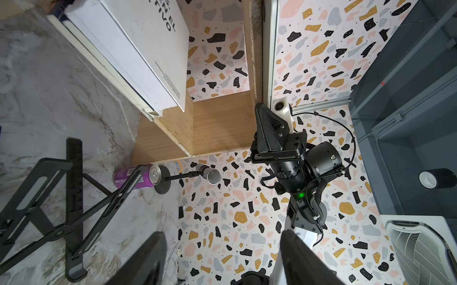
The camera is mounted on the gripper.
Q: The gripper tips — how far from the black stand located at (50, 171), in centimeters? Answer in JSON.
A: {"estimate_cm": 22}
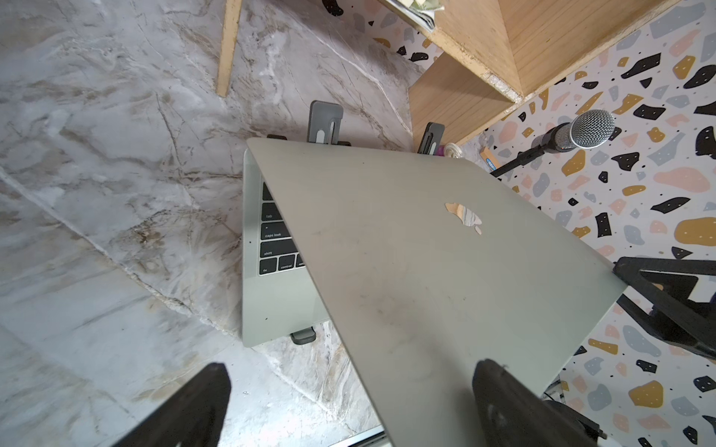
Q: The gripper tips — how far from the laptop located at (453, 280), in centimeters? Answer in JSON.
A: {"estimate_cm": 8}
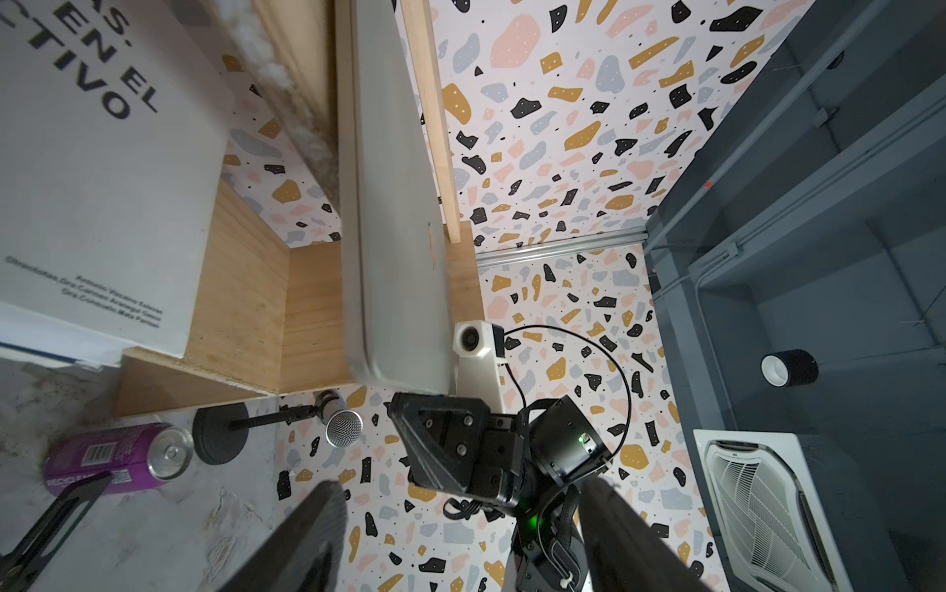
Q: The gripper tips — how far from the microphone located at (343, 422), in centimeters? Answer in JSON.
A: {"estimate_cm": 44}
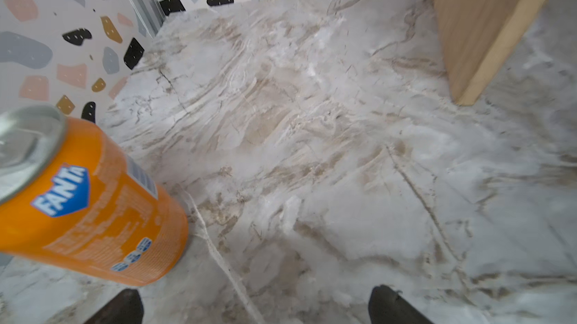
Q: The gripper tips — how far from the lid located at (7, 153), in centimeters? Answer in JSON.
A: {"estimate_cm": 12}
